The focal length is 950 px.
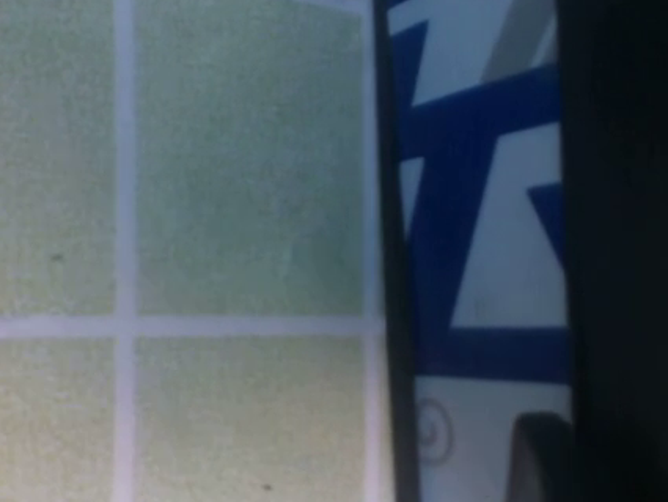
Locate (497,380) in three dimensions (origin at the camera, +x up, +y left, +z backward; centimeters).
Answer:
(-1.8, -2.2, -13.0)

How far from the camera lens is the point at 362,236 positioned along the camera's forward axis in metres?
0.143

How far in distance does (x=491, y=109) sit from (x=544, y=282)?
0.025m

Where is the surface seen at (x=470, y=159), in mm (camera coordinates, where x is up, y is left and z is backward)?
(12, -19, -134)

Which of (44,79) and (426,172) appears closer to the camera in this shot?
(44,79)

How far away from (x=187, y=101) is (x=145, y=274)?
2.4cm

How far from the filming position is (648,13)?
0.442 ft

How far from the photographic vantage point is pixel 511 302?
129 millimetres

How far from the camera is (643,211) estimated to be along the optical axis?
13.1 cm

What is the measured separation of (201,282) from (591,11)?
6.2 centimetres

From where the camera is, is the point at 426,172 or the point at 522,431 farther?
the point at 426,172

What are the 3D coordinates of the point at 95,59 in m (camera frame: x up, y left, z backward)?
(0.024, 0.031, -0.123)

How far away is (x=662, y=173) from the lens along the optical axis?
0.133m

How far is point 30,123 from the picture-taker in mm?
117

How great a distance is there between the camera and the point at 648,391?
0.125 m

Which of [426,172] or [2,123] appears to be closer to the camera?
[2,123]

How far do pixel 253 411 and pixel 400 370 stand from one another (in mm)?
25

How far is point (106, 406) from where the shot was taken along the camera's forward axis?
0.391ft

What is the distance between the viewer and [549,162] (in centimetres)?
12.5

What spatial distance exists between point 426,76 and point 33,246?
0.199 feet
